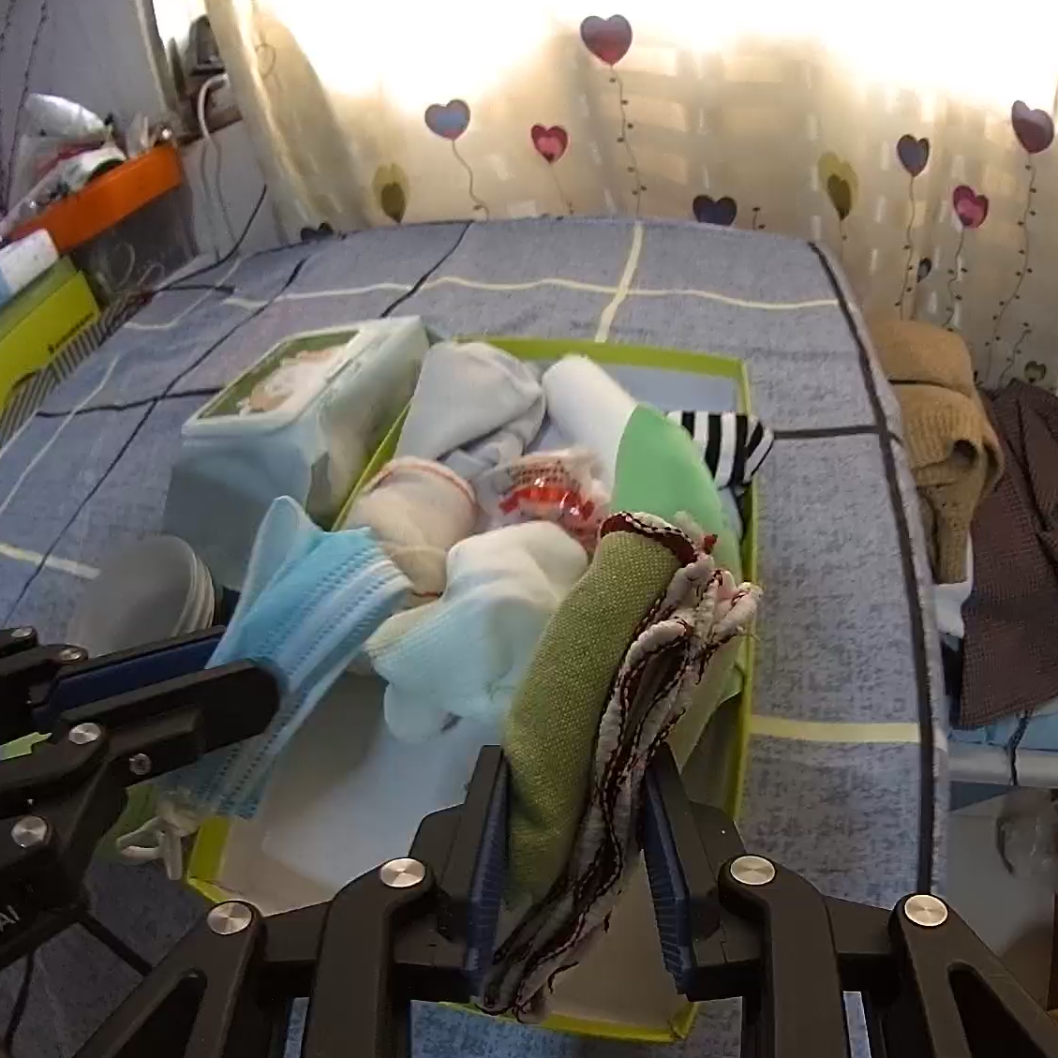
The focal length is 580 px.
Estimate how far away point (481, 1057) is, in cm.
13.2
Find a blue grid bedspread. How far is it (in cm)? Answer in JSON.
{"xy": [844, 797], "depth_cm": 16.8}
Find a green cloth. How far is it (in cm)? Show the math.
Position in the image: (553, 718)
Edges: (516, 694), (598, 725)
Size in the image = √((598 − 516)² + (725 − 694)²) = 88 px
True size ≈ 1.8 cm
Depth = focal length × true size ÷ size in the image = 580 × 1.8 ÷ 88 = 11.9 cm
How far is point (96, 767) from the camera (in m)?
0.077
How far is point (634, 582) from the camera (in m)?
0.115
